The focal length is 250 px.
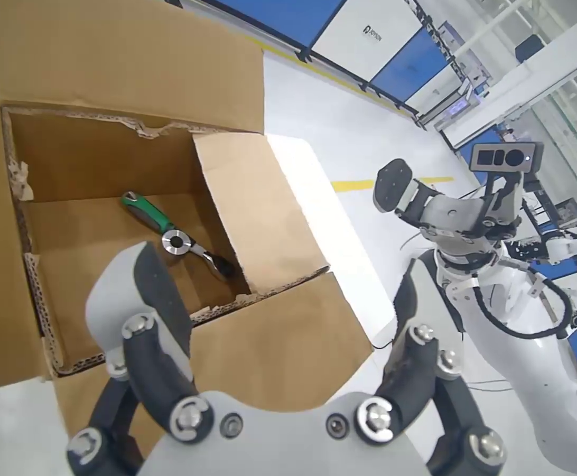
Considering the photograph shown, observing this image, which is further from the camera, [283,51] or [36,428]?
[283,51]

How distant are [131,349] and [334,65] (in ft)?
11.676

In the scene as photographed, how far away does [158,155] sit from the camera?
1.105ft

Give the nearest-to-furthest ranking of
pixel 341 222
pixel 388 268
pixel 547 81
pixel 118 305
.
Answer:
pixel 118 305
pixel 341 222
pixel 388 268
pixel 547 81

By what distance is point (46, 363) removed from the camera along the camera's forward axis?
0.149m

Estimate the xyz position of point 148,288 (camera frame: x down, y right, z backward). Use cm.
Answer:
(1.8, -4.9, -8.6)

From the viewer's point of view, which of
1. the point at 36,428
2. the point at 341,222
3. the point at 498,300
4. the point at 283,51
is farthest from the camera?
the point at 283,51

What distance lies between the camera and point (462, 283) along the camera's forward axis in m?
0.317

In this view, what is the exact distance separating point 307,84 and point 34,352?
9.353ft

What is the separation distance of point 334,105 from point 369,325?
2.623 m

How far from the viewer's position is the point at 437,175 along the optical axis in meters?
3.987

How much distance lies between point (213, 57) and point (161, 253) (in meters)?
0.274

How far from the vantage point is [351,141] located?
2576 mm

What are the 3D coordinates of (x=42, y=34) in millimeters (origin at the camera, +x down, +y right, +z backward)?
(-178, -215, -201)

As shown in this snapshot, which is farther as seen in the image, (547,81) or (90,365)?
(547,81)

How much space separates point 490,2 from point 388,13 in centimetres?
367.3

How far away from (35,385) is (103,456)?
30.3 centimetres

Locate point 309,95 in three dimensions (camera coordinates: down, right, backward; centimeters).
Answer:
(-135.4, 19.6, -242.9)

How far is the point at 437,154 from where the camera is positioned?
4.535m

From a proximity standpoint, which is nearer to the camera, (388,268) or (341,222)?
(341,222)

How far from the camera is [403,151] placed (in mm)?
3446

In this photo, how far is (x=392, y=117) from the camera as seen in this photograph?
3807mm

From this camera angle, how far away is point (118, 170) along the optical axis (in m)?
0.329
